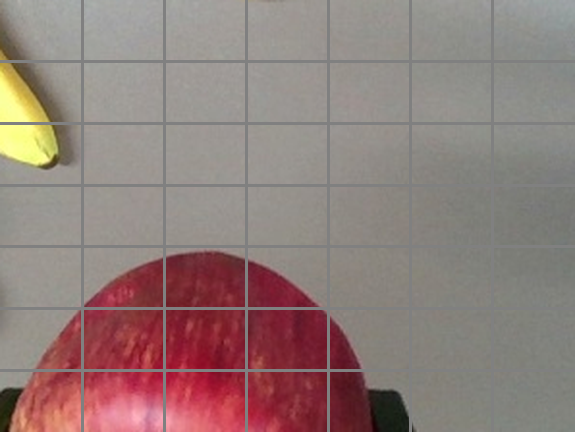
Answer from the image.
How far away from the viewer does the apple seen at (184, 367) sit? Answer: 12.7 cm
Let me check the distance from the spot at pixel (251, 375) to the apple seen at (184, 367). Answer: 1.2 cm
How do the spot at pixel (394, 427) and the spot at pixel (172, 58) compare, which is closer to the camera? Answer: The spot at pixel (394, 427)
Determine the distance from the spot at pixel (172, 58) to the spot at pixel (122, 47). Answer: 2.9 cm
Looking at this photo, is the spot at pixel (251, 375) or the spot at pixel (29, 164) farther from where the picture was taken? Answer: The spot at pixel (29, 164)
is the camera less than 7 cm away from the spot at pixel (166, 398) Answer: Nope
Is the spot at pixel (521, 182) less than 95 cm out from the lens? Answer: Yep
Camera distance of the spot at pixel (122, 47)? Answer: 41.3 cm
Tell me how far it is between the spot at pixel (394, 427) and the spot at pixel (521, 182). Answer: 31.6 cm
